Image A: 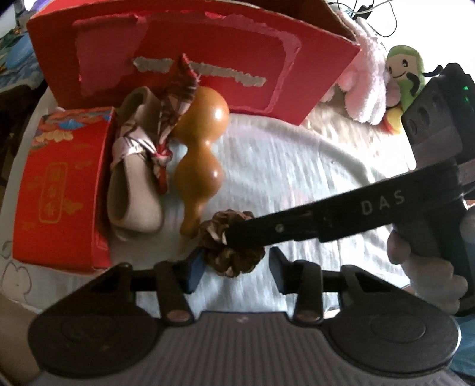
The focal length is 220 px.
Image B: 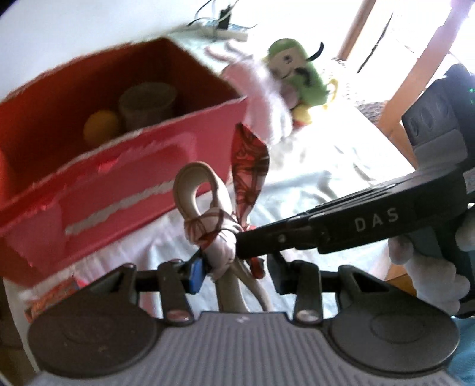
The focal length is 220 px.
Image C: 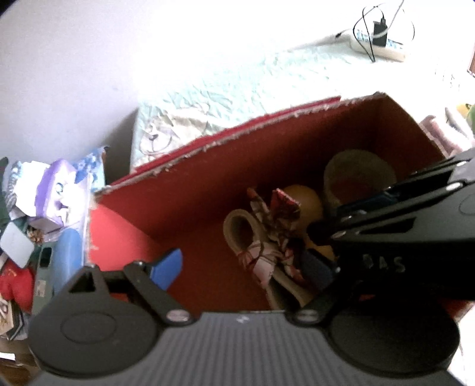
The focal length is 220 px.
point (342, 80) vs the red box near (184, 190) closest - the red box near (184, 190)
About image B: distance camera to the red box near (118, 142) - 124 millimeters
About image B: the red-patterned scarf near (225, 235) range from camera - 123 millimeters
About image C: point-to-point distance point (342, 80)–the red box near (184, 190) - 420 millimeters
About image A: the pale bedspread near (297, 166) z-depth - 228 millimeters
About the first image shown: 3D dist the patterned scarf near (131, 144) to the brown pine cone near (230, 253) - 101 millimeters
